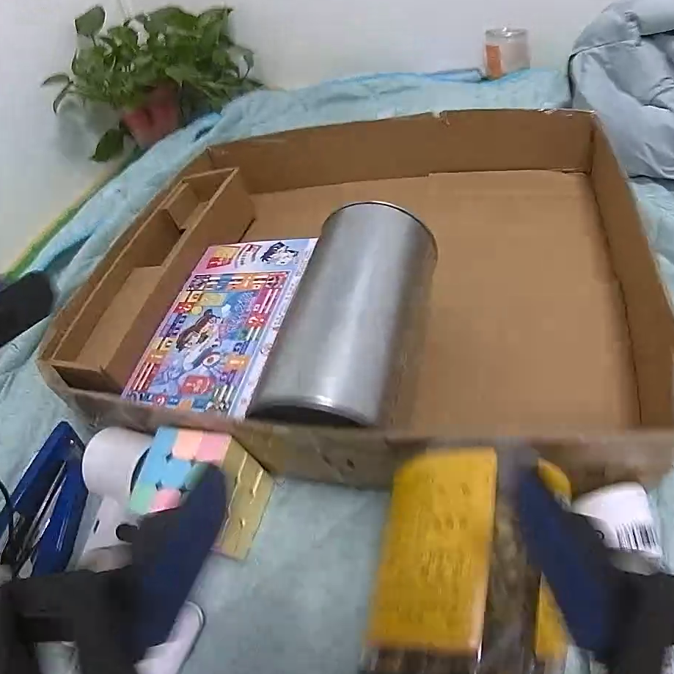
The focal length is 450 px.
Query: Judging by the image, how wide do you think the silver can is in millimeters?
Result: Probably around 72 millimeters.
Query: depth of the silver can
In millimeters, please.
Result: 226 millimeters.
